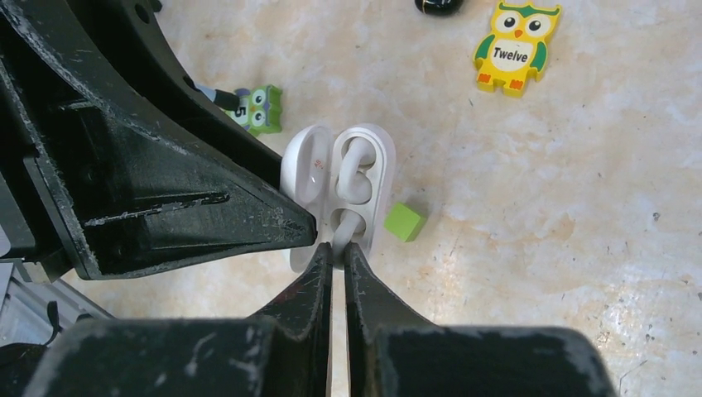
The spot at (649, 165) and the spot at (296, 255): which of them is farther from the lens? the spot at (649, 165)
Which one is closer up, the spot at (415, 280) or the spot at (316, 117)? the spot at (415, 280)
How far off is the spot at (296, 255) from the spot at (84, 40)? 10.4cm
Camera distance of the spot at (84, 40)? 11.3cm
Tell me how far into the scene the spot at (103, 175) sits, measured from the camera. 12.8cm
